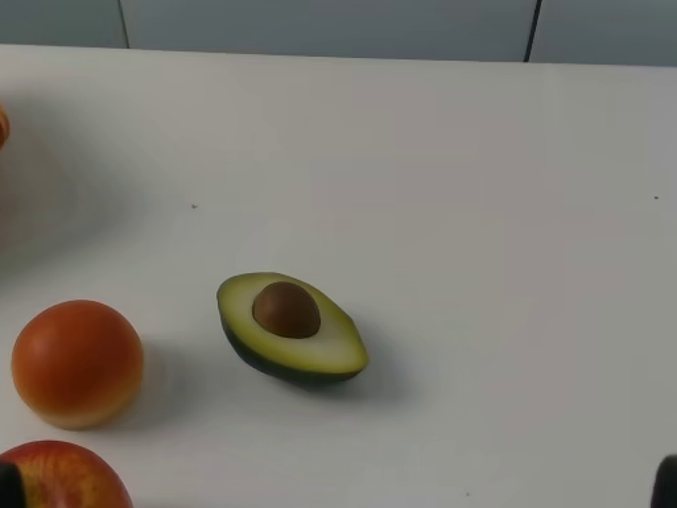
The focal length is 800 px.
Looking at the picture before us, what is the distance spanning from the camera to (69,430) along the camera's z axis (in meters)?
0.428

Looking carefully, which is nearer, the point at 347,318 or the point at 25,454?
the point at 25,454

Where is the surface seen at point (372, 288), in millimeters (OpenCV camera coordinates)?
(22, 22, 510)

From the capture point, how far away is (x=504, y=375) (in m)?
0.468

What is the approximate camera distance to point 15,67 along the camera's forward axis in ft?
2.154

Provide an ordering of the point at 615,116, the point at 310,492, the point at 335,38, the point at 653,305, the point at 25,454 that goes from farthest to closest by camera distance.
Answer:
the point at 335,38, the point at 615,116, the point at 653,305, the point at 310,492, the point at 25,454

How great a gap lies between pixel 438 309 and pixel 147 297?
182 mm

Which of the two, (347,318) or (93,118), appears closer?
(347,318)

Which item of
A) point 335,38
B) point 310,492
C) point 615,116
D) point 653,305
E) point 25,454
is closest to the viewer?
point 25,454

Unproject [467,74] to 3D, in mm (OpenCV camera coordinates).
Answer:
(106, -147, 670)

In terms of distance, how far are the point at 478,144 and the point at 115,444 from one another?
0.343 m

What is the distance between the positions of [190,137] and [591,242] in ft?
0.972

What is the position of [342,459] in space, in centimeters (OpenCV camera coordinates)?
(0.2, 11.0, 42.6)

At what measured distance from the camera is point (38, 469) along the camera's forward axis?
0.328 meters

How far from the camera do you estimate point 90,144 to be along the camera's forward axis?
23.40 inches

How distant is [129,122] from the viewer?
2.014ft

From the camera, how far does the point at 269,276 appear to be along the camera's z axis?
1.483ft

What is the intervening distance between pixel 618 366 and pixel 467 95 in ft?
0.870

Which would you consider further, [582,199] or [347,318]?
[582,199]

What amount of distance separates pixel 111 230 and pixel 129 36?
35.0 centimetres

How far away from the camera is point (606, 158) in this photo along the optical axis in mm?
604

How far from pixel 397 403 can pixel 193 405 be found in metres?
0.115

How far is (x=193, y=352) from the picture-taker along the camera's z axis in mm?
469
